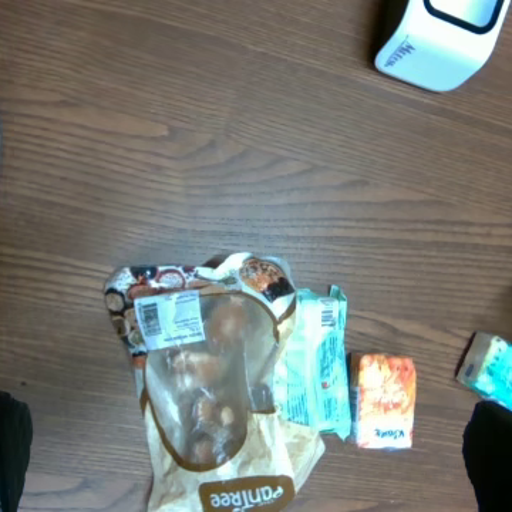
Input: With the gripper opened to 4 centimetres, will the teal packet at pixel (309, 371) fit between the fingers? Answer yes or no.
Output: No.
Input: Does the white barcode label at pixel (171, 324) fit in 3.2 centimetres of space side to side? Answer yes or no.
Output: No.
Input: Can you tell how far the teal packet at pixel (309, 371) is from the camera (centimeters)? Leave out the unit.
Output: 37.5
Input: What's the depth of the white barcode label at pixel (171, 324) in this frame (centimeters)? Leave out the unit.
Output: 33.7
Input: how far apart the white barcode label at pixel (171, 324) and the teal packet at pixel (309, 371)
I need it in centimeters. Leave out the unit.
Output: 12.0
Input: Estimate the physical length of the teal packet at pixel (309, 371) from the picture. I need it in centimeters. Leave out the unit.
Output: 10.7
